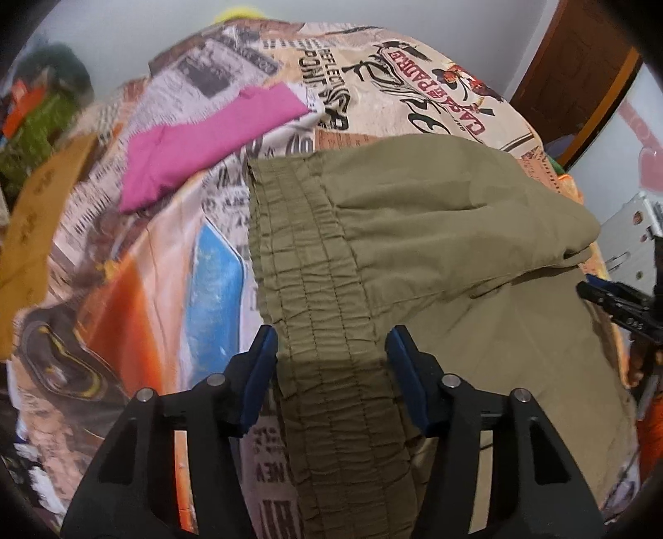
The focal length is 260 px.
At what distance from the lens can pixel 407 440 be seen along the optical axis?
9.0 cm

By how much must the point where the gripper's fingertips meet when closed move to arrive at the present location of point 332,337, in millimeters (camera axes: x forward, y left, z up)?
(-13, 0, 2)

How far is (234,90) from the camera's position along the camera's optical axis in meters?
0.345

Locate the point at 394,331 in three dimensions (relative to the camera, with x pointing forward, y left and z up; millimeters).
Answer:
(105, -27, -27)

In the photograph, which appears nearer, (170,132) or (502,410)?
(502,410)

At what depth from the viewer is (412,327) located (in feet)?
0.417

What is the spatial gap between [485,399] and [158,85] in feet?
1.978

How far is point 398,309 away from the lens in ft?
0.412

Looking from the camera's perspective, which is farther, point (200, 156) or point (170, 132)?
point (170, 132)

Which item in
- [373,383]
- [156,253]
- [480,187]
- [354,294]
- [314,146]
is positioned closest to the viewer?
[373,383]

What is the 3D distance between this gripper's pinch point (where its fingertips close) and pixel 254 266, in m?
0.060

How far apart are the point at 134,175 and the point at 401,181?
0.304 m

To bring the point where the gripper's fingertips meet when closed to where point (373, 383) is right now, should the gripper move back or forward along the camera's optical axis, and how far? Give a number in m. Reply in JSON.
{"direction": "back", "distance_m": 0.025}

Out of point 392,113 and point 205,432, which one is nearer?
point 205,432

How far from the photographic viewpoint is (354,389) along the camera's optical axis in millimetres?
104

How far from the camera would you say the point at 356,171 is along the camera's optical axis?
20.5cm

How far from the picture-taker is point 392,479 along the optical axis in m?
0.077

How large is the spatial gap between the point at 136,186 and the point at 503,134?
53.5 centimetres

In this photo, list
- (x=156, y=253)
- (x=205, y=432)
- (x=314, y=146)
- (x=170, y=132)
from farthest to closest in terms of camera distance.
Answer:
(x=170, y=132), (x=314, y=146), (x=156, y=253), (x=205, y=432)

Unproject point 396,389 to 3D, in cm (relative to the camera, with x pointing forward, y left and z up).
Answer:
(10.4, -2.9, -5.5)

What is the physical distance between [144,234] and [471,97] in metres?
0.525

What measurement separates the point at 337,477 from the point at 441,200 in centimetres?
19.2

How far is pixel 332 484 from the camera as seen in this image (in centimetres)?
7.7

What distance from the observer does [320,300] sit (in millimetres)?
125

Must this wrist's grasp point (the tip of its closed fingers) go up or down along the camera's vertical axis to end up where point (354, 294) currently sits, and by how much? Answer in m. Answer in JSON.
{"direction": "up", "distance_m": 0.022}

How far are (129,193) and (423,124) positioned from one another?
369 millimetres

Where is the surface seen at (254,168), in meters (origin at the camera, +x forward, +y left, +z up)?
(0.195, 0.065, 0.083)
